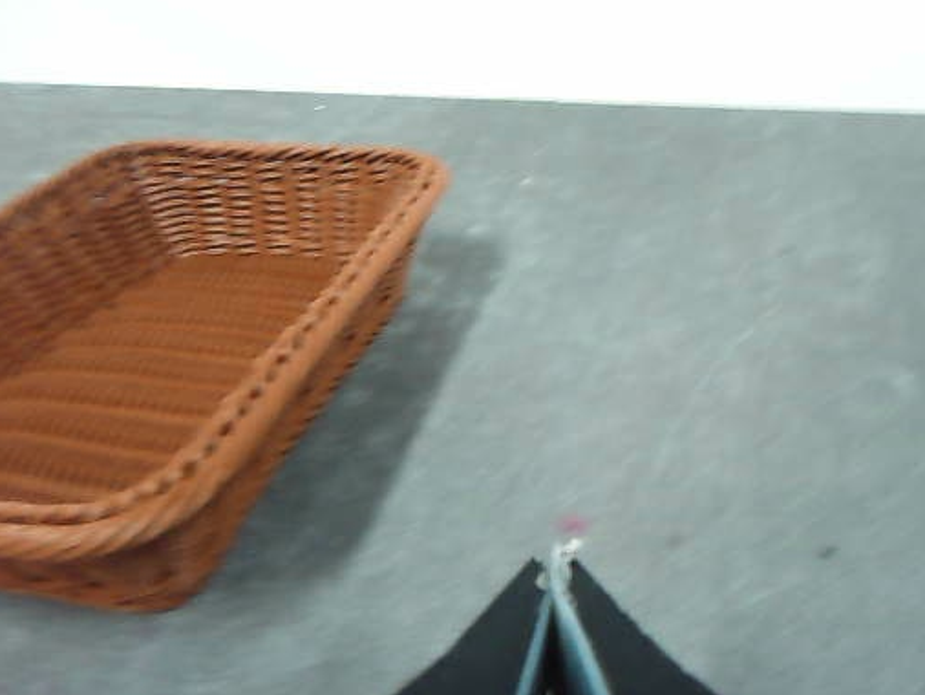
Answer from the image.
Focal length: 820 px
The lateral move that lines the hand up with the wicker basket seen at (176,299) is 19.2 centimeters to the left.
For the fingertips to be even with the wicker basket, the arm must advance 29.1 centimeters.
